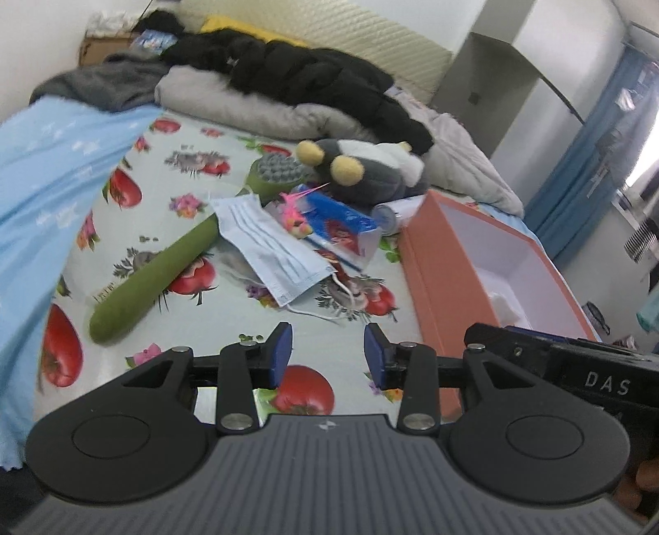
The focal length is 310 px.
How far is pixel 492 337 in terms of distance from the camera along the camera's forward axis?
0.159m

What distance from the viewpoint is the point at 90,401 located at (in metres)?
0.052

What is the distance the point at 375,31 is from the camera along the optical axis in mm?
1573

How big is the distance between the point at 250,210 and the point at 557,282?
0.575 metres

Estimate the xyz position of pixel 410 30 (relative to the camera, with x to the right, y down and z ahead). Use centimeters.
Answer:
(54.5, -152.3, 158.2)

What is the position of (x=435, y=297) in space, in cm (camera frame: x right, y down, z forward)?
(14.7, 5.2, 40.7)

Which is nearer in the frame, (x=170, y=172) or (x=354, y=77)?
(x=170, y=172)

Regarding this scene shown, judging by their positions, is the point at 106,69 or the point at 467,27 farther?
the point at 467,27

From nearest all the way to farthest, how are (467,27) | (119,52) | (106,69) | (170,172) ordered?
1. (170,172)
2. (106,69)
3. (119,52)
4. (467,27)

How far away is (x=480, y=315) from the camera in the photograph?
1.025ft

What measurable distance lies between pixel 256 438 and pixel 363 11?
215.9cm

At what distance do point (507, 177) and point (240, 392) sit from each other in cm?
248.1

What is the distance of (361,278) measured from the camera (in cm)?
45.3

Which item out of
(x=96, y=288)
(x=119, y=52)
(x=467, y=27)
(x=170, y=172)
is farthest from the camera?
(x=467, y=27)

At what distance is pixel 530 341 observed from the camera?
12.8cm

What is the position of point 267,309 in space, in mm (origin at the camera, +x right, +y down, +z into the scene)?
(-70, 58, 348)

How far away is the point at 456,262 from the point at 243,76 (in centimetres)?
66.4

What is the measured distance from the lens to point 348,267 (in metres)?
0.462

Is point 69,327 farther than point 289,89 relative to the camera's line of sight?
No

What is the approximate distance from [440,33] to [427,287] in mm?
2135

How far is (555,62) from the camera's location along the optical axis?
1317mm

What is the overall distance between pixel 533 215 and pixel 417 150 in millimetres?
2140

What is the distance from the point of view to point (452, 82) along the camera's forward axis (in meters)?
1.877
